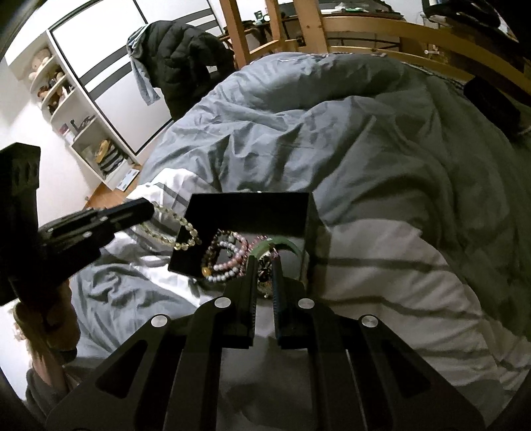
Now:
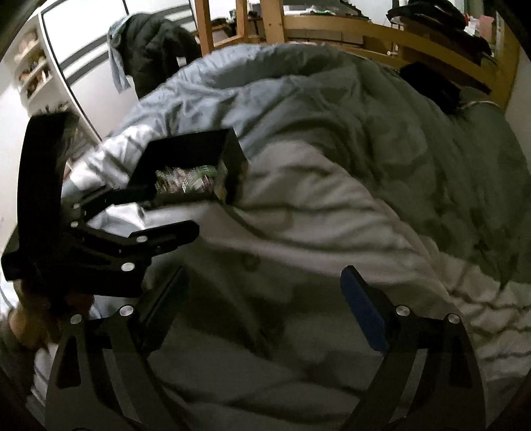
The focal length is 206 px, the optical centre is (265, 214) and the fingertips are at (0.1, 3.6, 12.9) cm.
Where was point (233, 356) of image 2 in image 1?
out of view
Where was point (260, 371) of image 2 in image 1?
out of view
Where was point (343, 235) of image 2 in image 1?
[435, 342]
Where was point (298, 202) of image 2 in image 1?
[395, 299]
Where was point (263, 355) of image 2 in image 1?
out of view
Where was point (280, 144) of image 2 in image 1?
[375, 221]
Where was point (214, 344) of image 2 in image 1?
out of view
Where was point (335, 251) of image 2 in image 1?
[422, 353]
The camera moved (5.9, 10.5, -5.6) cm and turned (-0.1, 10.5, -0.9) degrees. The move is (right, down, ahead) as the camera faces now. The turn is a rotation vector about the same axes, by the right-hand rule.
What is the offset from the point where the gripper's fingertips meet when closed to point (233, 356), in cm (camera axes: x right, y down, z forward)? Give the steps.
Same point in image 1: out of view, so can't triangulate
Estimated depth ≈ 15.8 cm
Right of the camera ≈ -3.0 cm
Down from the camera ≈ 13.3 cm
Offset = (right, down, depth) - fingertips = (-3.0, 13.3, 15.8) - (0.1, 3.6, 12.9) = (-3.1, 9.7, 2.9) cm
Between the fingers? no
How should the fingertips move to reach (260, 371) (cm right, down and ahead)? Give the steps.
Same point in image 1: out of view, so can't triangulate
Estimated depth ≈ 14.5 cm
Right of the camera ≈ -0.5 cm
Down from the camera ≈ 14.1 cm
Offset = (right, down, depth) - fingertips = (-0.5, 14.1, 14.5) - (0.1, 3.6, 12.9) = (-0.6, 10.5, 1.6) cm
Between the fingers? no
